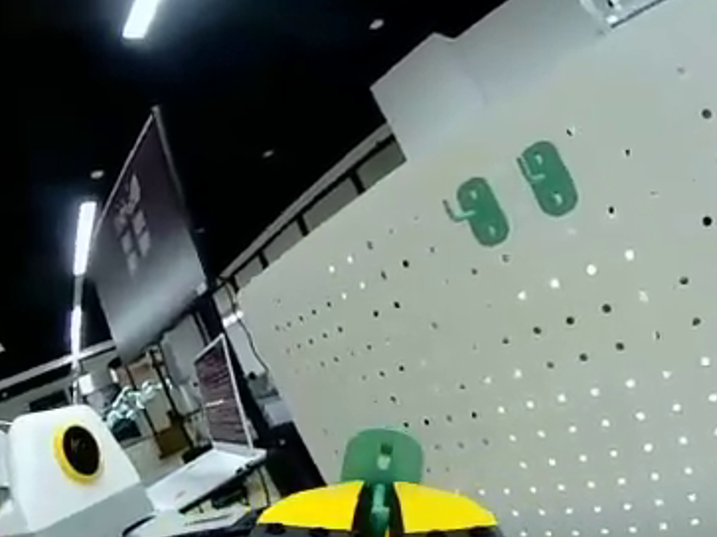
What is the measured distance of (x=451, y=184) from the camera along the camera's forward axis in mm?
272

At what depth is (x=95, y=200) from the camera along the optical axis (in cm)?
279.9

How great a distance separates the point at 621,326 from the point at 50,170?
3218mm

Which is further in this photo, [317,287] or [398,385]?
[317,287]

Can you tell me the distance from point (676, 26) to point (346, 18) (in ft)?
8.658

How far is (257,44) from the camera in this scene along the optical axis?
2.279 metres

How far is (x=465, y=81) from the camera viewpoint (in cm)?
258.2

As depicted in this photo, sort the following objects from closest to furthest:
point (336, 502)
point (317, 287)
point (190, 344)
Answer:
point (336, 502) < point (317, 287) < point (190, 344)

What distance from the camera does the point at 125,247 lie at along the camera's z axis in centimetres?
82.4

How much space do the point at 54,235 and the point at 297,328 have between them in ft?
11.984

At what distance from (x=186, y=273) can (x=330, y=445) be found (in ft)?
1.255

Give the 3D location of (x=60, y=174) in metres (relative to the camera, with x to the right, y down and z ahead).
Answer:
(-2.151, -0.701, 2.401)

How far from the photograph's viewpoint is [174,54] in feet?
6.744

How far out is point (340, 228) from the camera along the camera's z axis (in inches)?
13.90

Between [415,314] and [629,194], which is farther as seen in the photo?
[415,314]

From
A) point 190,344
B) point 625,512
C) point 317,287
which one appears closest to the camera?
point 625,512

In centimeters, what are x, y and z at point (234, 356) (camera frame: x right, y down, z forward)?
(-24.8, 17.3, 79.2)

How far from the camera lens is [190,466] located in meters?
0.863

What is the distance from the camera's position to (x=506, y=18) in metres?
2.369

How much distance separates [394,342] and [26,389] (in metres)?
6.366

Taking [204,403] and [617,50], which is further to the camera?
[204,403]

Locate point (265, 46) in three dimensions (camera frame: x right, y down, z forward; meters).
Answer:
(-0.590, -1.407, 2.330)

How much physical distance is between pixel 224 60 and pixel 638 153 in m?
2.642
